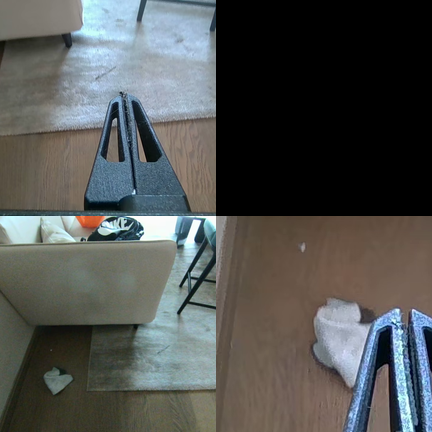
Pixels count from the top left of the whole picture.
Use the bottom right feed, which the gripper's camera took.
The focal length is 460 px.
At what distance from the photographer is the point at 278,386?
2.590 feet

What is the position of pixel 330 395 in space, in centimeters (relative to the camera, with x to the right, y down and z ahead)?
(1.1, 12.1, 77.3)

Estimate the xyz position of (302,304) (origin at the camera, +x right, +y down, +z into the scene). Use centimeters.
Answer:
(-3.8, -3.5, 85.8)

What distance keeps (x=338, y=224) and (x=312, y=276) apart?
130mm

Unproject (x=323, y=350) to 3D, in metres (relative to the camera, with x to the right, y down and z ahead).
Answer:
(-0.001, 0.045, 0.767)

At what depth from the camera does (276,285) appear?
88.2cm

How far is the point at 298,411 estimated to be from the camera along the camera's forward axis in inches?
30.10

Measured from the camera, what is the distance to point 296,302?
861 millimetres

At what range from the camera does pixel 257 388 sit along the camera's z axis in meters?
0.790

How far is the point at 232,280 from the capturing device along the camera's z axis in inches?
34.12

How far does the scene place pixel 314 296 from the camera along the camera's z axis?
0.864 m

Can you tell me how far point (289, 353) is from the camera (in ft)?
2.673

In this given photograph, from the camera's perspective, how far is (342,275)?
87.7cm
